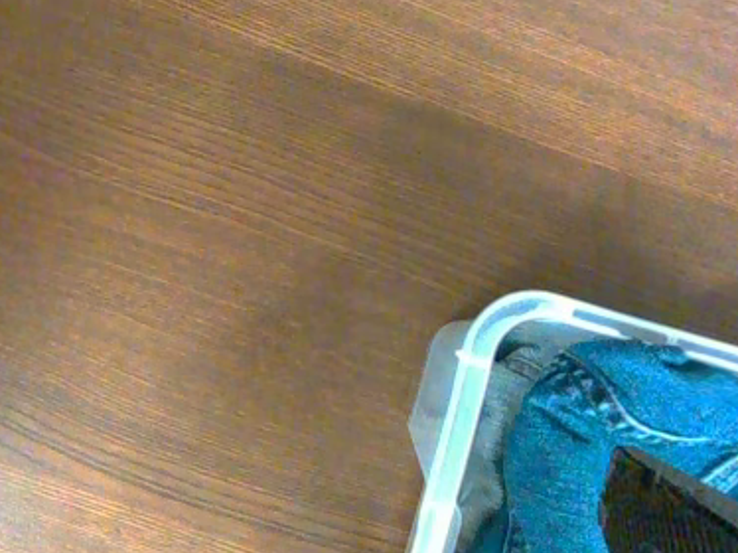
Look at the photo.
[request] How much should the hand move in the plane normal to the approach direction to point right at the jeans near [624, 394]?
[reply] right by 126 millimeters, then down by 81 millimeters
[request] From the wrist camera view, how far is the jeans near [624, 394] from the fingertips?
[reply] 195 millimeters
